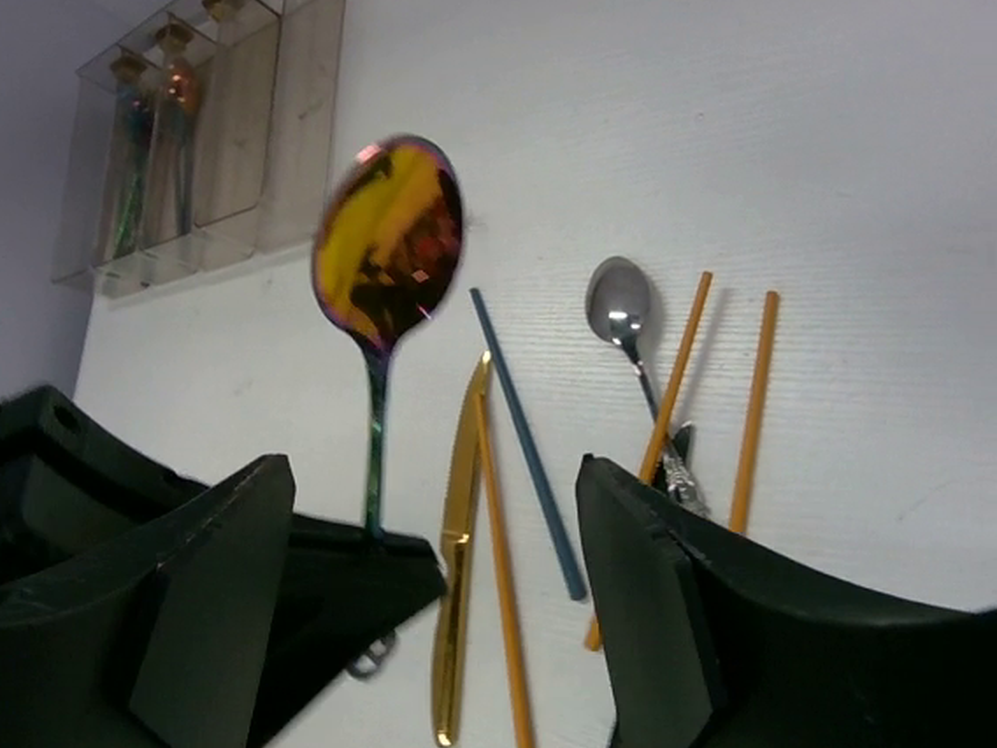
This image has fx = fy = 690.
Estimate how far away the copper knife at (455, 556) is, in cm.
37.6
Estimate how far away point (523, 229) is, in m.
0.404
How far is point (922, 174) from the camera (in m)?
0.286
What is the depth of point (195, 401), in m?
0.571
